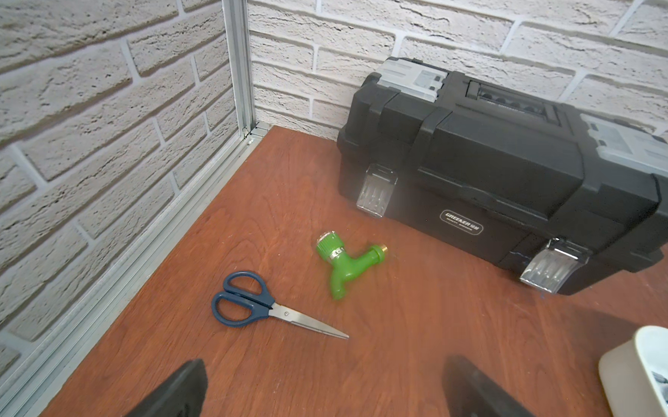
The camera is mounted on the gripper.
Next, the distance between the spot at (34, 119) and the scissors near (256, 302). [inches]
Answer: 10.7 in
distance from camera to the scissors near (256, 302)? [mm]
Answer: 301 mm
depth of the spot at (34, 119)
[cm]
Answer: 23.3 cm
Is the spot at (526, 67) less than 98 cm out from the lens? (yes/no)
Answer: Yes
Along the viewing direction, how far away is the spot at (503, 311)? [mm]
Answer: 356 mm
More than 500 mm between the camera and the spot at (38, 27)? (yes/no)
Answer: No
